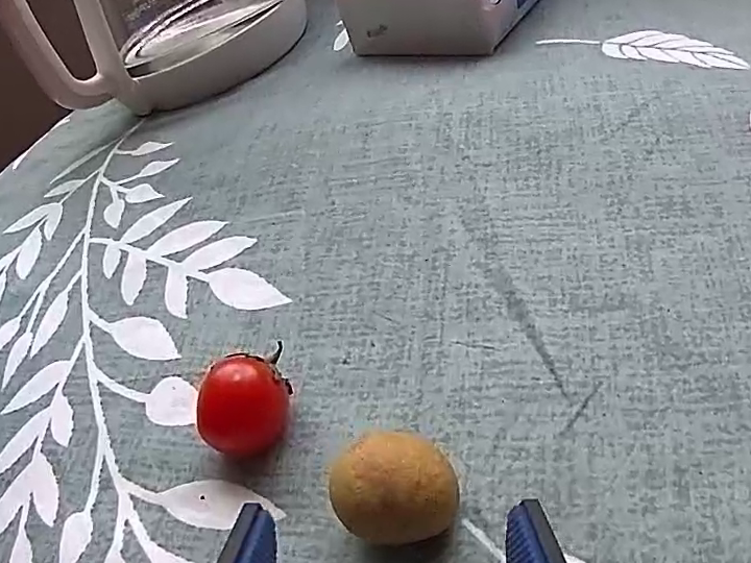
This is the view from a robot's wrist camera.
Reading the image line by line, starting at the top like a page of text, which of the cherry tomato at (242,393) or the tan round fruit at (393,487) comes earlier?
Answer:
The cherry tomato
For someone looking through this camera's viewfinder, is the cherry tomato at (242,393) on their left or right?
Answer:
Left
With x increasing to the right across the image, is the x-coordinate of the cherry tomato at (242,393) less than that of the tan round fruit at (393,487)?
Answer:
Yes
